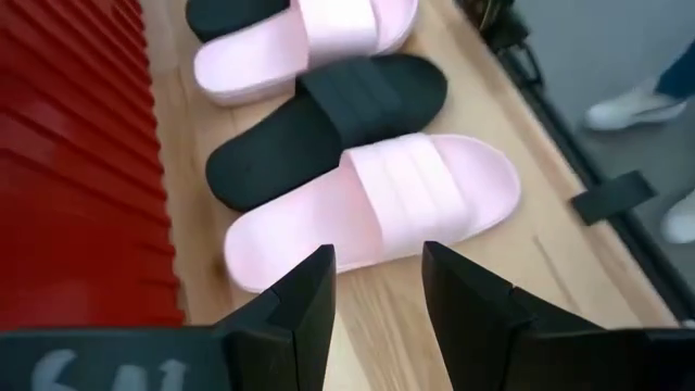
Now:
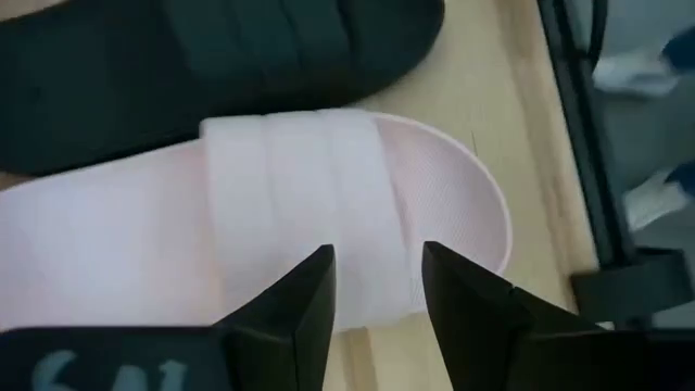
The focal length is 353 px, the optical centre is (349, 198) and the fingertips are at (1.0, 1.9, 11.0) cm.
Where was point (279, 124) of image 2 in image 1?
[382, 147]
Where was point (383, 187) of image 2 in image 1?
[446, 175]
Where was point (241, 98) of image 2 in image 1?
[358, 138]
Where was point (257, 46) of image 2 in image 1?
[361, 113]
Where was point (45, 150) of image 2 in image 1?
[256, 193]
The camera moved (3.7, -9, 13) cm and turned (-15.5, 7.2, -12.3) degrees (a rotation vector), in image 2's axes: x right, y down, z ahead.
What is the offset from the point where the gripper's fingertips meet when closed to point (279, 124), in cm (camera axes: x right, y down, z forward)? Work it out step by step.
In image 1: (382, 147)
Lens distortion: small
With the camera's turn undone = (382, 147) rotated by (15.5, -7.2, 12.3) degrees = (360, 48)
Disparity in x = 360 - 279 = 81 px
Pixels from centre = 360 - 349 = 11 px
Depth = (focal length · move right - pixels from centre · move ahead) / disparity = (353 · 3.7 - 11 · 13) / 81 = (1306.1 - 143) / 81 = 1163.1 / 81 = 14.4 cm
Right of the camera = (x - centre x) · depth / focal length = (279 - 349) · 14.4 / 353 = -2.9 cm
Down from the camera = (y - centre y) · depth / focal length = (124 - 198) · 14.4 / 353 = -3.0 cm
Offset = (right, down, depth) - fingertips = (-2.9, -3.0, 14.4) - (1.0, 1.9, 11.0) = (-3.9, -4.9, 3.4) cm
If I closed now, would that point be between the fingertips? no
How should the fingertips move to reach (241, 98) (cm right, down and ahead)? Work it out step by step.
In image 1: (358, 138)
Lens distortion: small
With the camera's turn undone = (358, 138) rotated by (15.5, -7.2, 12.3) degrees = (337, 31)
Disparity in x = 337 - 241 = 96 px
Pixels from centre = 337 - 349 = -12 px
Depth = (focal length · move right - pixels from centre · move ahead) / disparity = (353 · 3.7 - (-12) · 13) / 96 = (1306.1 - (-156)) / 96 = 1462.1 / 96 = 15.2 cm
Right of the camera = (x - centre x) · depth / focal length = (241 - 349) · 15.2 / 353 = -4.7 cm
Down from the camera = (y - centre y) · depth / focal length = (98 - 198) · 15.2 / 353 = -4.3 cm
Offset = (right, down, depth) - fingertips = (-4.7, -4.3, 15.2) - (1.0, 1.9, 11.0) = (-5.7, -6.2, 4.2) cm
If I closed now, would that point be between the fingertips? no
